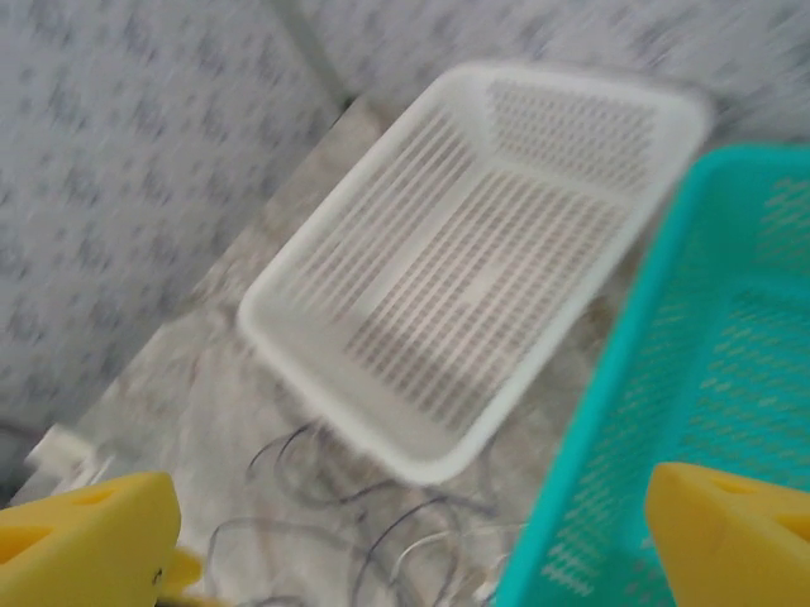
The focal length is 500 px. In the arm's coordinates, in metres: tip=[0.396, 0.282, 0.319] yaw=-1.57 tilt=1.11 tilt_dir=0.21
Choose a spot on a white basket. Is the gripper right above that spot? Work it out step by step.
White basket: at (420, 300)
Where the gripper would land: (586, 604)
Gap right in the picture: about -0.102 m
Gap up in the picture: about 0.264 m
Picture right, in the arm's axes = (cos(yaw), sin(yaw)) = (cos(-1.57), sin(-1.57)) = (0.001, -1.000)
Picture up, in the arm's axes = (-sin(yaw), cos(yaw)) = (1.000, 0.001)
Move = gap right * picture right + gap up * picture up = -0.102 * (0.001, -1.000) + 0.264 * (1.000, 0.001) = (0.264, 0.102) m
Goal = tip + move = (0.396, 0.282) + (0.264, 0.102) = (0.660, 0.384) m
Length of the move = sqrt(0.264^2 + 0.102^2) = 0.283 m
Lined up (within 0.02 m)? 0.283 >= 0.02, so no
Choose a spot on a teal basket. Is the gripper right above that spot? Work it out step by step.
Teal basket: at (701, 382)
Where the gripper would land: (586, 604)
Gap right in the picture: about 0.110 m
Gap up in the picture: about 0.133 m
Picture right, in the arm's axes = (cos(yaw), sin(yaw)) = (cos(-1.57), sin(-1.57)) = (0.001, -1.000)
Picture up, in the arm's axes = (-sin(yaw), cos(yaw)) = (1.000, 0.001)
Move = gap right * picture right + gap up * picture up = 0.110 * (0.001, -1.000) + 0.133 * (1.000, 0.001) = (0.133, -0.110) m
Goal = tip + move = (0.396, 0.282) + (0.133, -0.110) = (0.529, 0.172) m
Length of the move = sqrt(0.133^2 + (-0.110)^2) = 0.173 m
Lined up (within 0.02 m)? 0.173 >= 0.02, so no
